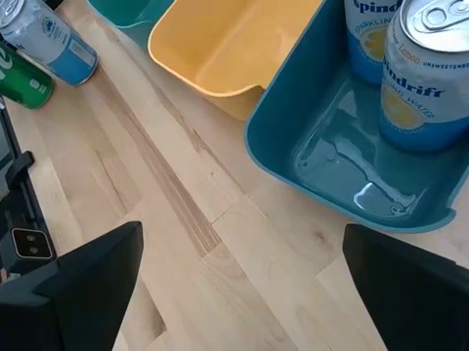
forward reach from fingertips to the blue soda can @ (31, 27):
325 millimeters
camera range to the blue tray @ (316, 144):
291 millimeters
left-right and up-down from the gripper axis to the blue soda can @ (31, 27):
233 millimeters to the left; 93 millimeters up
fingertip centering move for the silver can @ (454, 47):
109 millimeters to the right; 62 millimeters up
end effector to the silver can @ (454, 47) axial:
73 millimeters
sideways move to the blue tray @ (316, 144):
83 millimeters to the right
